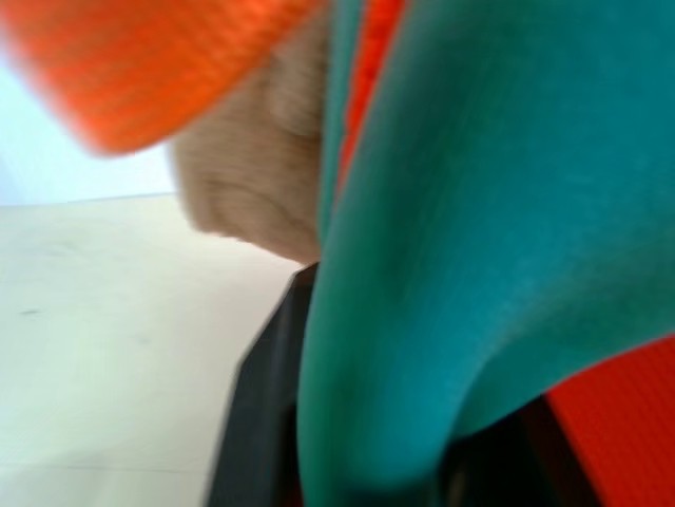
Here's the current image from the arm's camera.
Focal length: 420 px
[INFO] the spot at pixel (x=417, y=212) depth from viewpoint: 5.2 cm.
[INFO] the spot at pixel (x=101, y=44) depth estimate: 8.4 cm.
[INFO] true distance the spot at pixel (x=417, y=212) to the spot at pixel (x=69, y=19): 8.2 cm.
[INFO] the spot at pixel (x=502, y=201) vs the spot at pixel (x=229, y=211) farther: The spot at pixel (x=229, y=211).
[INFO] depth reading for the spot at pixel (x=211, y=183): 9.6 cm.
